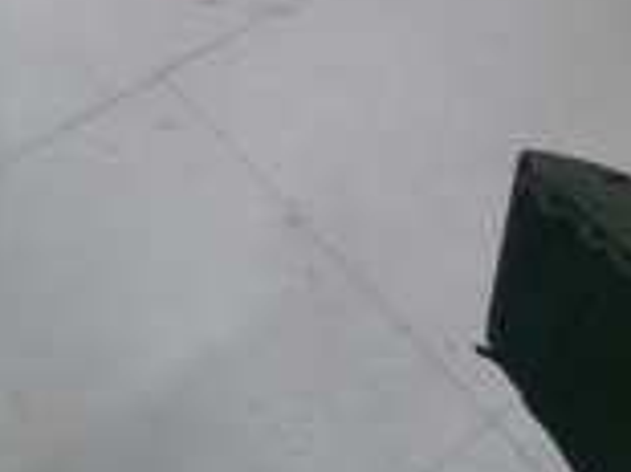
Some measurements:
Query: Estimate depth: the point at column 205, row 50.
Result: Estimated at 0.188m.
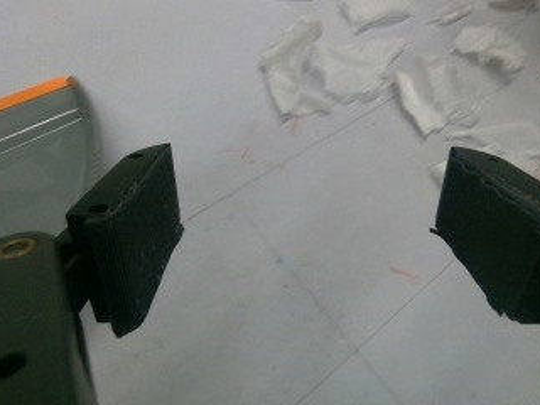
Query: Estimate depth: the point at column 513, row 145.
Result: Estimated at 0.206m.
